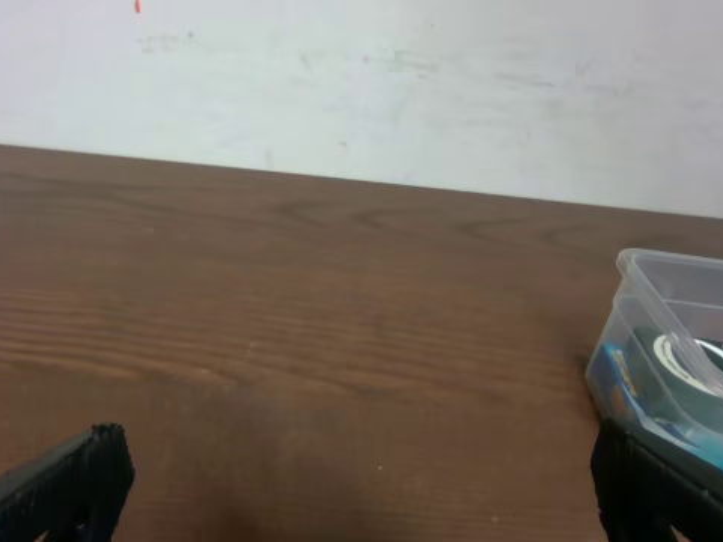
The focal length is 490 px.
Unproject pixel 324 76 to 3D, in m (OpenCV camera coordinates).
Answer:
(-0.041, -0.215, 0.538)

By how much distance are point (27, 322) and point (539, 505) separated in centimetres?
34.8

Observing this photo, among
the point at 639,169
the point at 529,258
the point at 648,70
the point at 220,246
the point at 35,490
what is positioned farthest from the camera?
the point at 639,169

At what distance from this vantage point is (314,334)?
362mm

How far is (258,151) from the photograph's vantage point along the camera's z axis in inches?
22.82

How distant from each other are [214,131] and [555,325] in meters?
0.422

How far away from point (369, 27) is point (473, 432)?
41.9 centimetres

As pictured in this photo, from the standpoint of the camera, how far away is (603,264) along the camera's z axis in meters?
0.510

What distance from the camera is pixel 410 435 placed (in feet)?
0.979

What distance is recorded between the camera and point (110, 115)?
21.73 inches

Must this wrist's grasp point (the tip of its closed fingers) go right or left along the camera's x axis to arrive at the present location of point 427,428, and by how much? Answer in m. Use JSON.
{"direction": "right", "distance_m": 0.044}

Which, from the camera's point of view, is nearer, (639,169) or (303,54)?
(303,54)

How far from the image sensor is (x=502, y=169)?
1.977 feet

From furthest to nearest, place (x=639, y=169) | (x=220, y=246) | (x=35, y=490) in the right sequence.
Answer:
(x=639, y=169) > (x=220, y=246) > (x=35, y=490)

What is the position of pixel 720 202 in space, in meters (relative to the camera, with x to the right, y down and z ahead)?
(0.464, -0.089, 0.638)

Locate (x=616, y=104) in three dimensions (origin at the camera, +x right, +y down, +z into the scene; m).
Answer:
(0.294, -0.192, 0.567)

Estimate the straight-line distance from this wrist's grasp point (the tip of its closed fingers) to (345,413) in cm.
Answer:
21.8

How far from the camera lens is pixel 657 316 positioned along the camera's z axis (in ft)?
0.890

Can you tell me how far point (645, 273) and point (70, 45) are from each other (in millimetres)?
587

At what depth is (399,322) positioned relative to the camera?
38.8cm

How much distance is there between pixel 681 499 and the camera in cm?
7.1

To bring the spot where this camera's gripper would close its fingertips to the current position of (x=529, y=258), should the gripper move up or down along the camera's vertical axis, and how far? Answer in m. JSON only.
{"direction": "up", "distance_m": 0.047}

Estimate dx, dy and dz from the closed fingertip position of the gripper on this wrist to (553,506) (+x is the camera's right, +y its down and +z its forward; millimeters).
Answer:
(109, 97, 176)

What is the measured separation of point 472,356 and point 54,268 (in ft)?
1.100

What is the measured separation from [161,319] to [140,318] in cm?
1.5

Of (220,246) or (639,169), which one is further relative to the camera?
(639,169)
